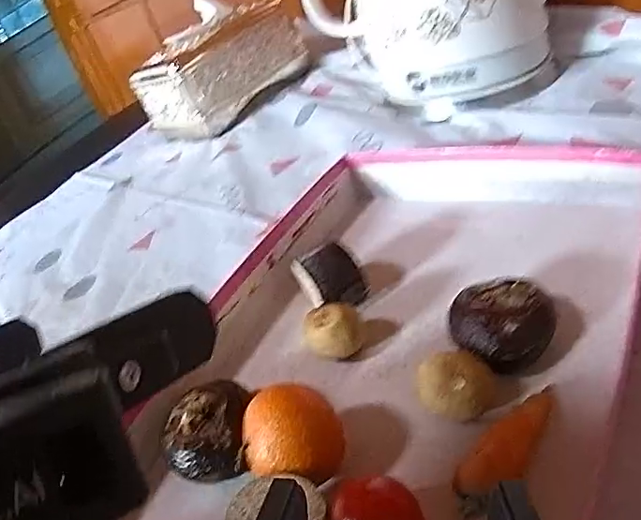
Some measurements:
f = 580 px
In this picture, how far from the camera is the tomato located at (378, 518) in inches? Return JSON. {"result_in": 6.2}
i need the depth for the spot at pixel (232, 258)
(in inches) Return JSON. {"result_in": 14.4}
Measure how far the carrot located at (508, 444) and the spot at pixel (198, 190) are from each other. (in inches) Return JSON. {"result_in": 14.7}
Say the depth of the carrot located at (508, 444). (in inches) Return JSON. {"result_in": 6.6}
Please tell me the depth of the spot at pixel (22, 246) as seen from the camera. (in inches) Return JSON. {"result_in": 22.3}
